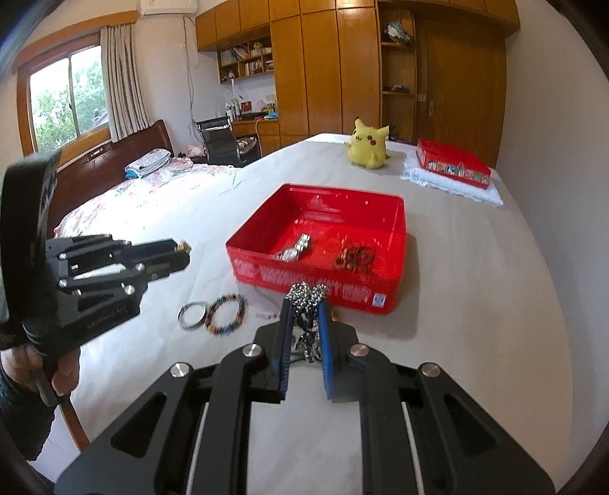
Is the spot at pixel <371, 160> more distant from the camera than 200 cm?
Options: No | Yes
No
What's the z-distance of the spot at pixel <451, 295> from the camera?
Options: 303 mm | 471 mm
303 mm
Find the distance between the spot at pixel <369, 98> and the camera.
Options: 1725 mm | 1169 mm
1725 mm
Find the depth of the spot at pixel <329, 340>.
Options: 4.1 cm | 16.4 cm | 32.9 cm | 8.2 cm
8.2 cm
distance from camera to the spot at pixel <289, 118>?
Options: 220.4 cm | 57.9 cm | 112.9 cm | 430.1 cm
220.4 cm
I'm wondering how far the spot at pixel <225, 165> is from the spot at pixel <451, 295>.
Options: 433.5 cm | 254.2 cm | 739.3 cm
254.2 cm
